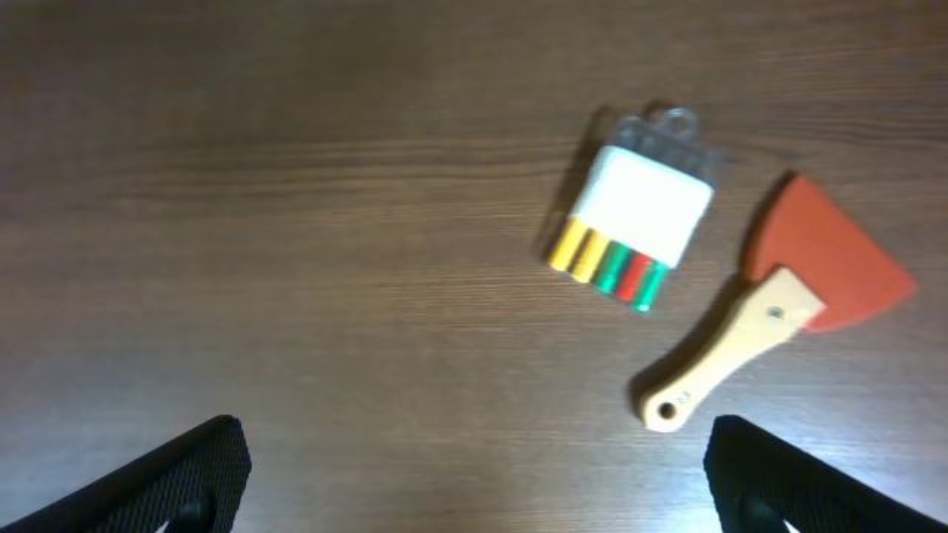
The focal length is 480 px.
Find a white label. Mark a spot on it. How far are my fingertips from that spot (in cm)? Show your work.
Where the fingertips would meet: at (468, 441), depth ≈ 9.5 cm
White label: at (643, 202), depth ≈ 29.7 cm
Forward = object depth − fingertip depth = 29.7 − 9.5 = 20.2 cm
Right of the fingertips ≈ 10.8 cm
Down from the fingertips ≈ -7.4 cm
Straight-line distance = √(forward² + right² + down²) = √(20.2² + 10.8² + (-7.4)²) = 24.1 cm
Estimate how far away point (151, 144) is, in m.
0.36
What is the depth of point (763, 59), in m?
0.32
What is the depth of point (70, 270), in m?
0.37
